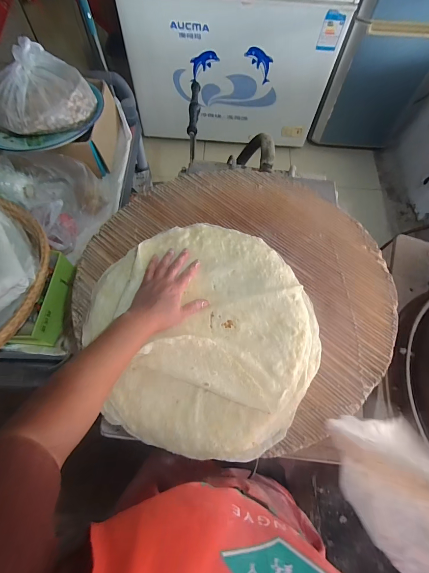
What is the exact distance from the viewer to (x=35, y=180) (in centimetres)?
89.7

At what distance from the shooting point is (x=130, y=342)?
44.1 cm

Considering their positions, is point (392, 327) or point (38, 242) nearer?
point (392, 327)

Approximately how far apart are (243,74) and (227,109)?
0.783 feet

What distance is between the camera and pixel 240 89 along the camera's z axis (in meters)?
1.715

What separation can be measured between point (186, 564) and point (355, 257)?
60.2cm

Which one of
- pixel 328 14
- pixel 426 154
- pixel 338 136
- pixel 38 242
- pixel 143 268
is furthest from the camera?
pixel 338 136

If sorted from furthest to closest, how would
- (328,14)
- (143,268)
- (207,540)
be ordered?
(328,14), (143,268), (207,540)

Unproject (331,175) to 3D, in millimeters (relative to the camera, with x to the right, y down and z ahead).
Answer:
(917, -871, 2251)

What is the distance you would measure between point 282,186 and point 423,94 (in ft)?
5.691

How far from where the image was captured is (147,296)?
0.508 m

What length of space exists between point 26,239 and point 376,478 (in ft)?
2.770

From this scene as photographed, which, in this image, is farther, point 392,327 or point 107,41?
point 107,41

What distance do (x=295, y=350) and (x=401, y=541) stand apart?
1.016 feet

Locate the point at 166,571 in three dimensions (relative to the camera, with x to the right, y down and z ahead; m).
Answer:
(-0.035, 0.207, 0.209)

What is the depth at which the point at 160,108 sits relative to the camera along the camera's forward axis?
180.0 cm

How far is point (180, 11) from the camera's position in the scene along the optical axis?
1426 millimetres

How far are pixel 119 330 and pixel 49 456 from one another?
178mm

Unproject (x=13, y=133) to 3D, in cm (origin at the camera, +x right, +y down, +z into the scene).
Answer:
(-58.1, -44.0, 83.0)

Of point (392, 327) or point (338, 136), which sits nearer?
point (392, 327)

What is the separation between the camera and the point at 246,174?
0.726m

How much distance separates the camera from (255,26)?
1.454 metres

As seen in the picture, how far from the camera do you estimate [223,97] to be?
5.813 ft
